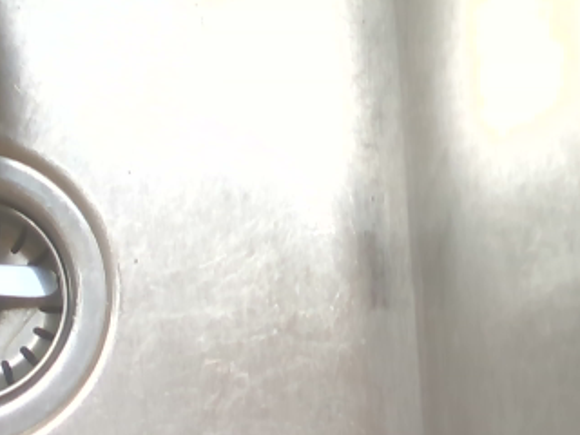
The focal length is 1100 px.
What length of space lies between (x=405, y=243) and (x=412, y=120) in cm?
4.6

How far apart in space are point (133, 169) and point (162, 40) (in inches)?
2.01

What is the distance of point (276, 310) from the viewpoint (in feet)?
1.361

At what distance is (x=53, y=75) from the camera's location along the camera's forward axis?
0.420 metres

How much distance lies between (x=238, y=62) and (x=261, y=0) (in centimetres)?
2.6

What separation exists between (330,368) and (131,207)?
0.097 metres

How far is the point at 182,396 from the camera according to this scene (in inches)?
16.06

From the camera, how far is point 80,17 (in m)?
0.423

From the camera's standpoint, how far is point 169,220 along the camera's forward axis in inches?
16.39

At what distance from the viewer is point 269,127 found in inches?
16.66

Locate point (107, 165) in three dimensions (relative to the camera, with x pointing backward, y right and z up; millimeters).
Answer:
(-417, -69, 20)

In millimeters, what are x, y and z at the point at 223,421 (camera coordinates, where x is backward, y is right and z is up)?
(-408, -25, -77)

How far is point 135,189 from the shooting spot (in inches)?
16.41

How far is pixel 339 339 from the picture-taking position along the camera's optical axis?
414 millimetres

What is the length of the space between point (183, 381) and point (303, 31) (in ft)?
0.465

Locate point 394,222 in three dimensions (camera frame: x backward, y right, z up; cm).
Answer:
(-41.6, 3.9, -0.2)

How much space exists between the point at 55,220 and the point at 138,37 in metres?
0.077

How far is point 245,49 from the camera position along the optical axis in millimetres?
426
